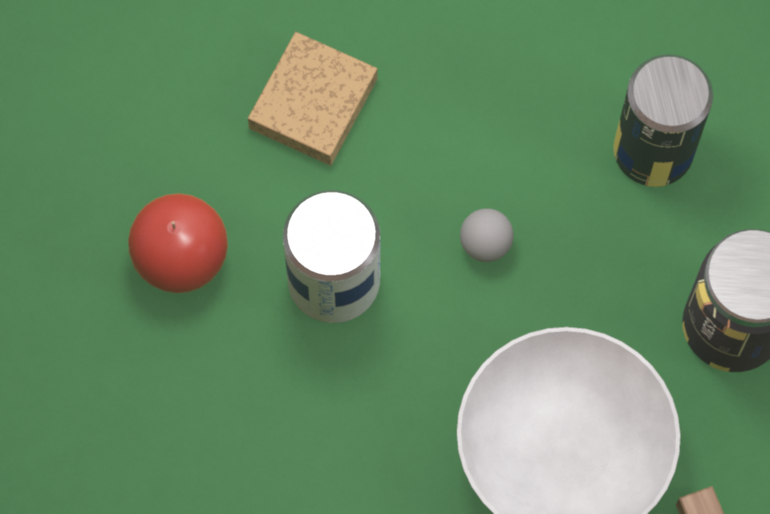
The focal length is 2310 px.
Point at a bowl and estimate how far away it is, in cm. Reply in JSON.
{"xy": [568, 427], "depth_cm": 181.7}
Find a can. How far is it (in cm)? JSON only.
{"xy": [662, 120], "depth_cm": 177.8}
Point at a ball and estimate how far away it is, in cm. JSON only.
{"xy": [486, 235], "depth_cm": 183.1}
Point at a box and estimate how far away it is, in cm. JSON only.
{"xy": [313, 98], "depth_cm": 189.1}
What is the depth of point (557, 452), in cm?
181.0
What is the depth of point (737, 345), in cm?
176.8
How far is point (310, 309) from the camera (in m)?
1.829
